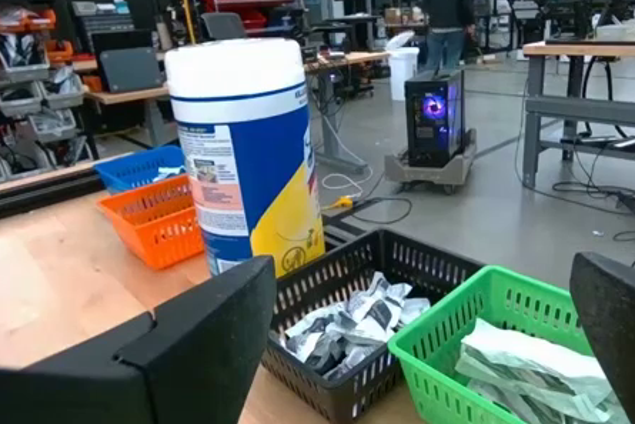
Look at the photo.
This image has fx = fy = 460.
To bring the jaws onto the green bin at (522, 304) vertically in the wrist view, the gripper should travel 0.127 metres down.
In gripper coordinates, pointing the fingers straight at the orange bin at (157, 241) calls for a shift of 0.223 metres to the left and 0.145 metres down.
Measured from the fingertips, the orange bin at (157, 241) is 0.401 metres away.
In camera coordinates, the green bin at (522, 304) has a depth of 0.313 metres.
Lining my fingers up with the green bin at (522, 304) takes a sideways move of 0.088 metres to the right.
